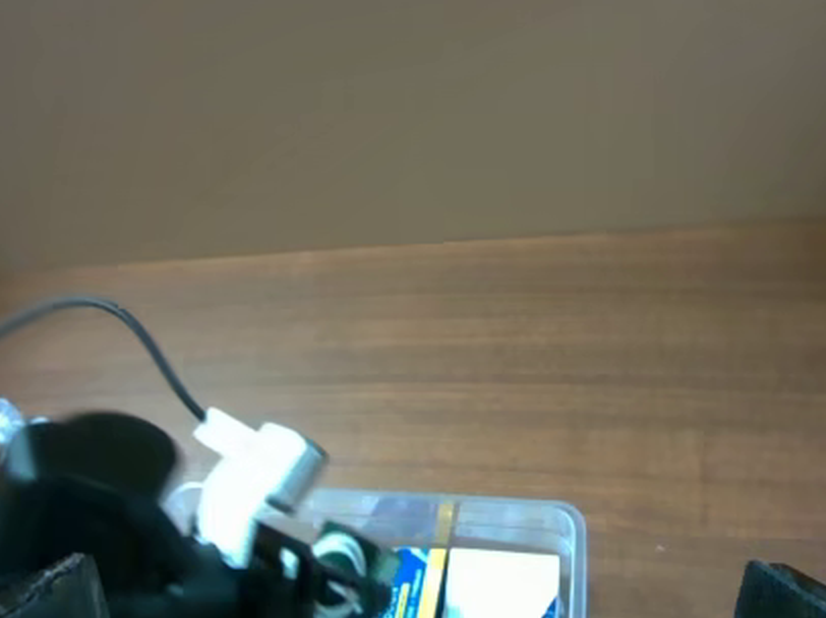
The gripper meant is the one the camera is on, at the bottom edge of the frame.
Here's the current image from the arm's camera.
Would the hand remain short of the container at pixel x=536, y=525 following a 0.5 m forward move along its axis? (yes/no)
no
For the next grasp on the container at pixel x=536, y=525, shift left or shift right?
right
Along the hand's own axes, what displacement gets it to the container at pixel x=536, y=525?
right: 0.070 m / down: 0.247 m / forward: 0.313 m
